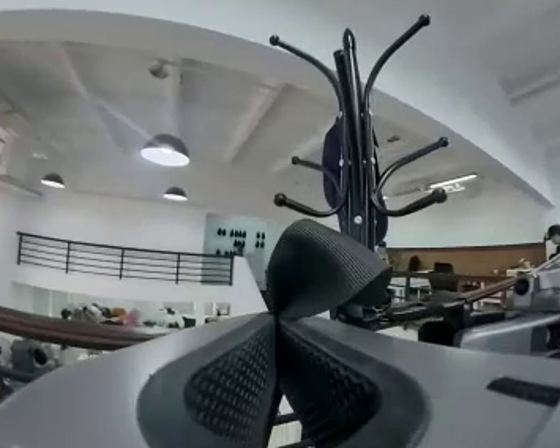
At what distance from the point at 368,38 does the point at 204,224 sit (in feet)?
20.012

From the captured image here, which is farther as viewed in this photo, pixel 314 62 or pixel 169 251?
pixel 169 251

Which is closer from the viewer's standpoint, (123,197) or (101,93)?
(101,93)

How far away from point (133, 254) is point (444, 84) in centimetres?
673.8

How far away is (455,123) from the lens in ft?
4.609

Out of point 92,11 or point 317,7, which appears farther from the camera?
point 317,7

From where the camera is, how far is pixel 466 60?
178.1 centimetres

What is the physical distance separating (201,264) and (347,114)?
257.09 inches

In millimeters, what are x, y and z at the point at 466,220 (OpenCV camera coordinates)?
(4626, -3, 5073)

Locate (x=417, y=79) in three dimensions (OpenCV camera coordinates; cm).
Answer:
(91.4, -93.0, 126.8)

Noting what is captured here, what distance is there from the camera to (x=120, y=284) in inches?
208.75

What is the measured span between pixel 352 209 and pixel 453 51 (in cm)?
263.0

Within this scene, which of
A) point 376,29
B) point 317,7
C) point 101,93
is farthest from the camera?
point 101,93

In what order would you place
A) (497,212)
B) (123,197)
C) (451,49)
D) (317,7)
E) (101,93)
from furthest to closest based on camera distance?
(123,197) → (497,212) → (101,93) → (451,49) → (317,7)

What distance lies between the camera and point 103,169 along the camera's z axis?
4958mm

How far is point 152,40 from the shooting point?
76.0 centimetres

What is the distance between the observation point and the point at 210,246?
23.592 ft

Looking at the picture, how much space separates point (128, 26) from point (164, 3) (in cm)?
17.6

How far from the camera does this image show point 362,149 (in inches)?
15.21

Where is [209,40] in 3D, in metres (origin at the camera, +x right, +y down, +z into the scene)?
(-0.296, -0.760, 0.794)

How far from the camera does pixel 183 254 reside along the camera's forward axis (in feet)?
19.842

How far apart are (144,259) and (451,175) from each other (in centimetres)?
776.4

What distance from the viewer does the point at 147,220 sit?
5732 mm
